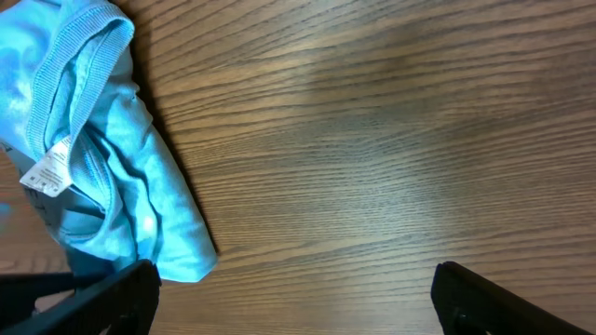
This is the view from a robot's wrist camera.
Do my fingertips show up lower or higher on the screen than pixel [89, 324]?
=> The fingertips are higher in the camera image.
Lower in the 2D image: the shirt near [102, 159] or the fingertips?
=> The fingertips are lower in the 2D image.
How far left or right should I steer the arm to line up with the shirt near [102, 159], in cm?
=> Approximately 14 cm left.
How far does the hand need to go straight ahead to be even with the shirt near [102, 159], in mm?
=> Looks like 129 mm.
